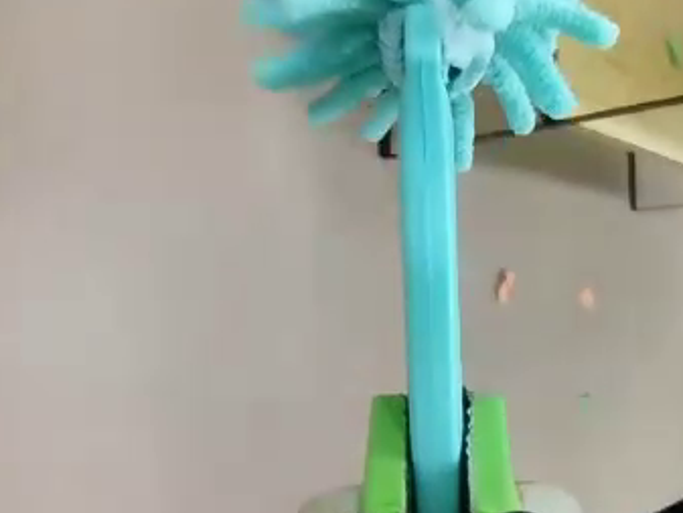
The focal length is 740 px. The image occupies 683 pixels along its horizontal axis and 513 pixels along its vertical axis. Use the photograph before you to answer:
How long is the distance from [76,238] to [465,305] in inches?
13.06

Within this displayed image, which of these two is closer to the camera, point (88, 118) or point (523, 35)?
point (523, 35)

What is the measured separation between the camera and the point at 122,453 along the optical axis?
409 millimetres

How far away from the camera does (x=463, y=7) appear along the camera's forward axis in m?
0.126

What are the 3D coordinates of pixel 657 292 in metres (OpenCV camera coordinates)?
(0.383, 0.045, 0.836)

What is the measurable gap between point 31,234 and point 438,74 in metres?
0.319

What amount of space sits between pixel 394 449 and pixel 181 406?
0.333m

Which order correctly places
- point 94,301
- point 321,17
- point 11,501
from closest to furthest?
point 321,17 → point 11,501 → point 94,301

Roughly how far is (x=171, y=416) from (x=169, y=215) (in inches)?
4.77

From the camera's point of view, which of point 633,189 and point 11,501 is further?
point 633,189

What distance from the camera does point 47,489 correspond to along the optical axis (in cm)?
37.8

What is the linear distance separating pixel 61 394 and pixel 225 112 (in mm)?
203

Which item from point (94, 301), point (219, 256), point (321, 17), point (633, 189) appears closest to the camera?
point (321, 17)

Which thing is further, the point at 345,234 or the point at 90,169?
the point at 345,234

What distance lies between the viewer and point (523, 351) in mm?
657

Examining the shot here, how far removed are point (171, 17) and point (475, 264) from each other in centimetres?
32.5

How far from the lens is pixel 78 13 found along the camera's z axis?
0.401 meters

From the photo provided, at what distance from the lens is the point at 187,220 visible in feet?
1.466

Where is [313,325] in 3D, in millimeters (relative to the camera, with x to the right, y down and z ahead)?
(-20, 47, 505)

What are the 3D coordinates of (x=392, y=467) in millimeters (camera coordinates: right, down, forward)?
(8, 36, 122)

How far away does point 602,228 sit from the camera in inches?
29.85

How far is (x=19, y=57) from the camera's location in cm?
37.8

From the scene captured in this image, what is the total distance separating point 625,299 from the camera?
0.784m
